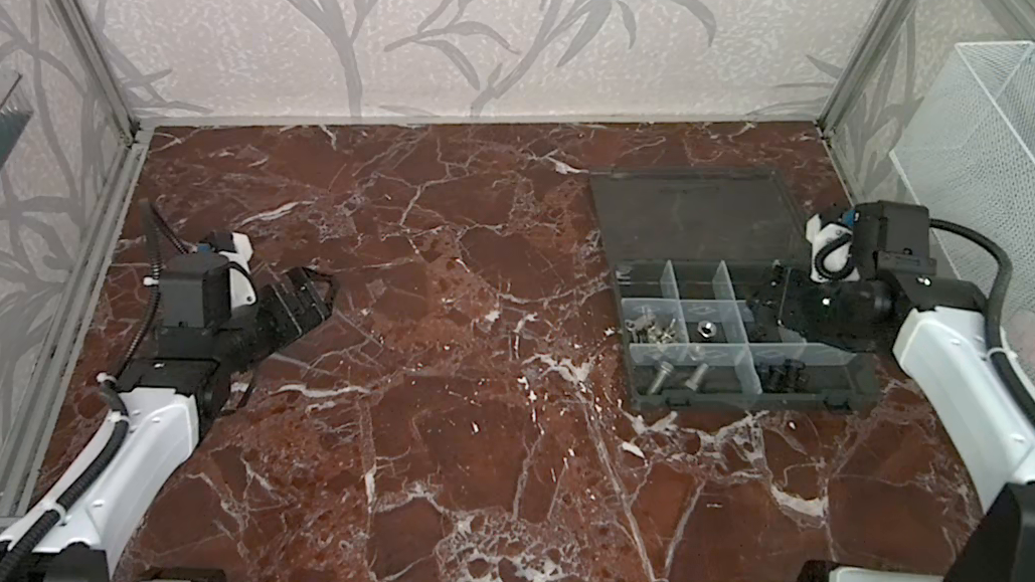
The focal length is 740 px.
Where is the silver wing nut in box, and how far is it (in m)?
(644, 328), 0.962 m
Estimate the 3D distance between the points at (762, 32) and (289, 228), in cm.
78.8
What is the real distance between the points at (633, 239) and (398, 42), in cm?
47.0
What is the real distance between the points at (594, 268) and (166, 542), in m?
0.635
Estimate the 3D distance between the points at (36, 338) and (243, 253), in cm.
42.7
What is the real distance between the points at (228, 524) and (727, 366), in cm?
63.7
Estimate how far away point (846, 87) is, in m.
1.203
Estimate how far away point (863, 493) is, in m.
0.860
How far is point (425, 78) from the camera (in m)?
1.221
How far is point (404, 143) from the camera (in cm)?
121.1
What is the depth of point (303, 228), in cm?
110.3
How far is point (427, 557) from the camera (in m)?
0.814
